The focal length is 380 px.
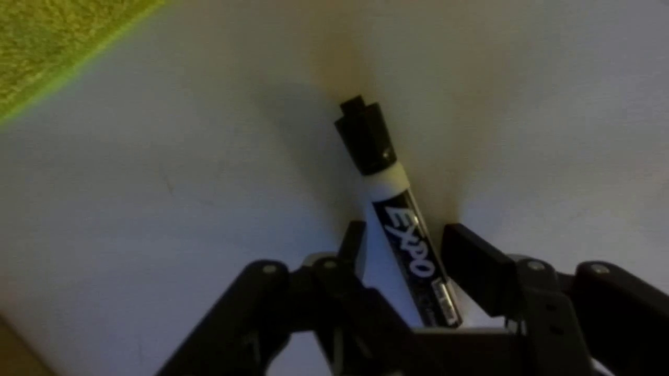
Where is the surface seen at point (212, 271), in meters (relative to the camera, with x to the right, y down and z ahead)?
(-0.056, 0.037, 0.174)

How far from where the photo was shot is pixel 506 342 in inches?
3.66

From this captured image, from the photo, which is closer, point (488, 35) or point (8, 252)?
point (488, 35)

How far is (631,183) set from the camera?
158mm

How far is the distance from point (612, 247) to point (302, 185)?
0.137m

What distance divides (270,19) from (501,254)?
12.1 cm

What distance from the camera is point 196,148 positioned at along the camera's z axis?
0.520 ft

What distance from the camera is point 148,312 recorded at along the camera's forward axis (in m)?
0.180

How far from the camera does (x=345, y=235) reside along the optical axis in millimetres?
155

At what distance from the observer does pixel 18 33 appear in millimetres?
146

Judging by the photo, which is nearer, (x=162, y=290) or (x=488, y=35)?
(x=488, y=35)

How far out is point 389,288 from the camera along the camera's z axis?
0.570 feet

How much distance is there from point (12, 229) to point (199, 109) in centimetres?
10.1

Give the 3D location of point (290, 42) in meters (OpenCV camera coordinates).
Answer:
(-0.018, -0.057, 0.146)

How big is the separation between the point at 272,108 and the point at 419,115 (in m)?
0.059

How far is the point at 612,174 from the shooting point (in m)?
0.158

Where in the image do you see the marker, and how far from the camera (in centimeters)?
[404,245], 15.4 centimeters
